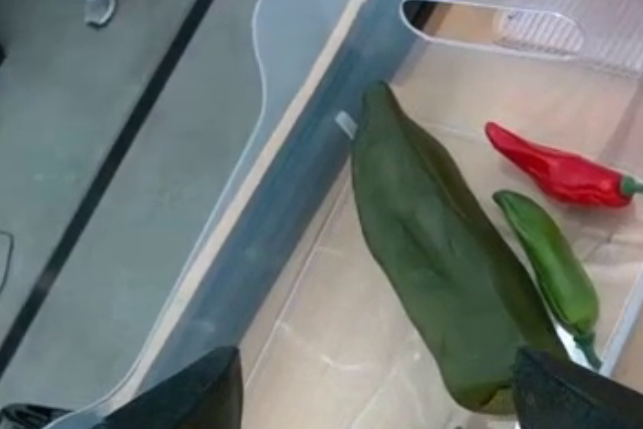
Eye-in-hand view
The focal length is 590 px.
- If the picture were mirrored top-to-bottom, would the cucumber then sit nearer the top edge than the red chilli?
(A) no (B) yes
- B
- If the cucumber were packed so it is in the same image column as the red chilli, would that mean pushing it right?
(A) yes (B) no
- A
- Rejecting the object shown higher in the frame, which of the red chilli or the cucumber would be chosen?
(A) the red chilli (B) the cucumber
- B
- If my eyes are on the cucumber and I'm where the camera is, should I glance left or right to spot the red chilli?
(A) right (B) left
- A
